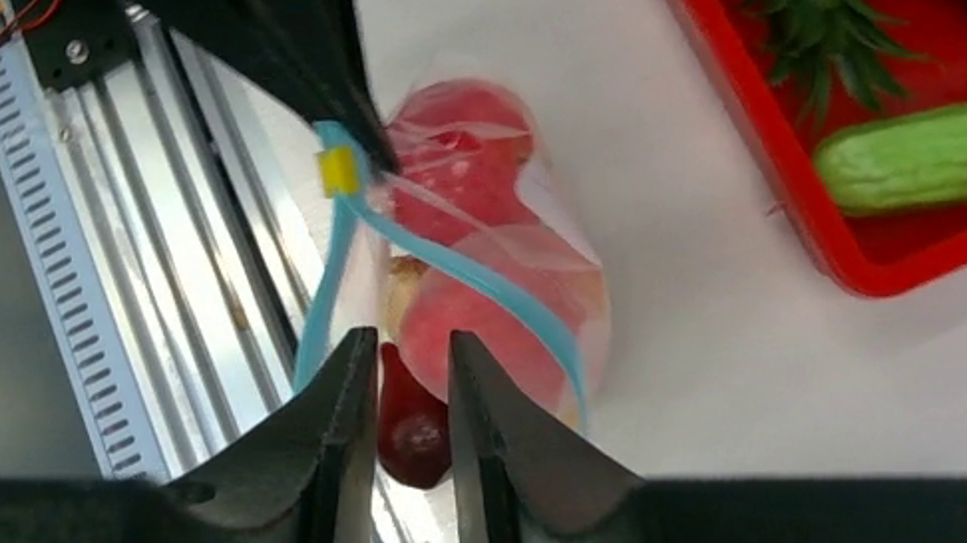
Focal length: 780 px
**Want the cucumber near column 940, row 154 farther from the image centre? Push it from which side, right or left?**
left

**In this photo, which way should my eyes move to go from the dark red fruit near column 414, row 438 to the cucumber near column 940, row 154, left or right?**
right

